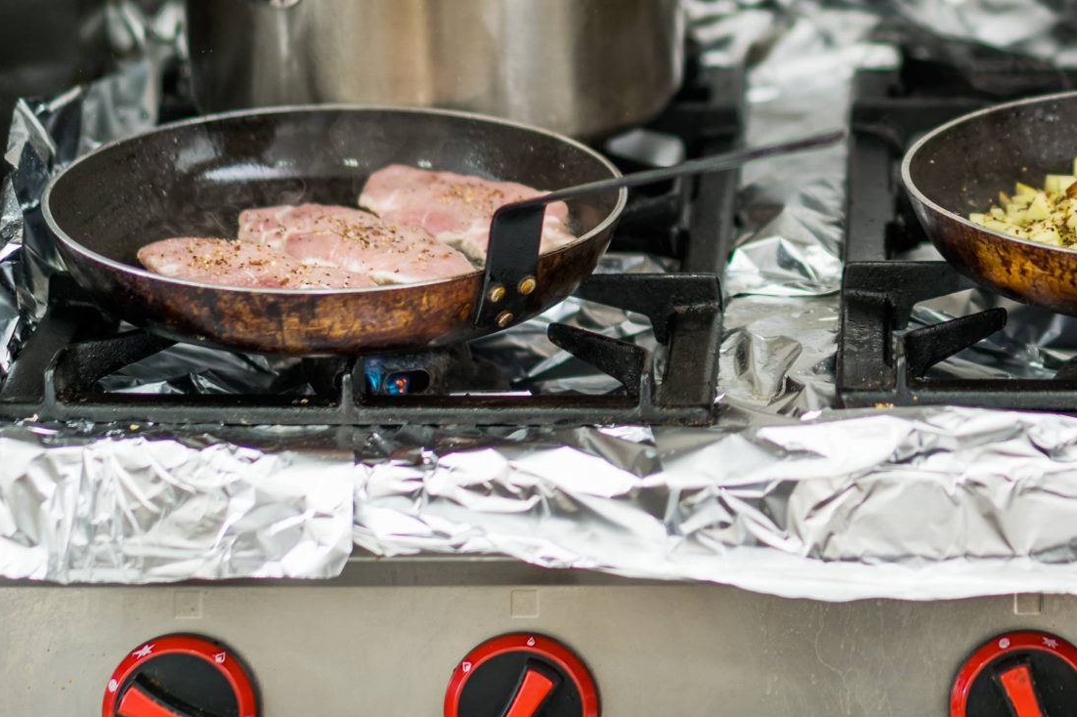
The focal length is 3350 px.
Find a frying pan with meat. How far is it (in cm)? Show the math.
Location: (301, 176)
Edges: (46, 227), (626, 201)
Size in the image = √((626 - 46)² + (227 - 201)²) = 581 px
Real size ≈ 28.7 cm
Depth = focal length × real size / size in the image = 3350 × 28.7 / 581 = 165.5 cm
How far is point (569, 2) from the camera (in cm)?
171.4
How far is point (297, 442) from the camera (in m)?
1.47
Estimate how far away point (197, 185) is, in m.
1.68
